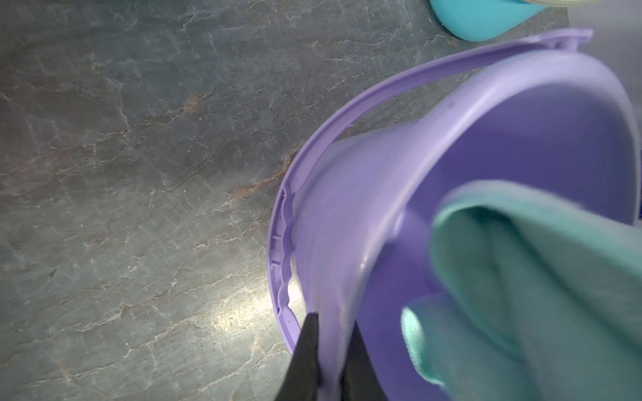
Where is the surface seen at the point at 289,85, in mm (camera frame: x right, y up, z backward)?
(-41, 126, -270)

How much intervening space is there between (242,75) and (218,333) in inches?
10.66

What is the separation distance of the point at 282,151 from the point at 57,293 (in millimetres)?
244

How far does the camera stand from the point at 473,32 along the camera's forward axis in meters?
0.327

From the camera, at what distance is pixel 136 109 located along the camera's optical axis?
8.80 inches

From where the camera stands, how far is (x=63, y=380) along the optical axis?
0.208 metres

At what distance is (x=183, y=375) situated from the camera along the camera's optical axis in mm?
237

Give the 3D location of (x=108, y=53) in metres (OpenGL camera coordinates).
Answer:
(-0.207, 0.130, -0.217)

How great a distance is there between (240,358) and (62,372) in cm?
15.5

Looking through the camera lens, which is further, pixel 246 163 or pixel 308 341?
pixel 246 163

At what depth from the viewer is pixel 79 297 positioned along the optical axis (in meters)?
0.211

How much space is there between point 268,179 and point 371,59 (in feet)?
0.676

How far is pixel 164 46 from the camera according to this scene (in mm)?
230

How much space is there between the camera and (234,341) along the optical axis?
0.828ft

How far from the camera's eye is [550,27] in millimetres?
420

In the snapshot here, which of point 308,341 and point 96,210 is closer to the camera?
point 308,341
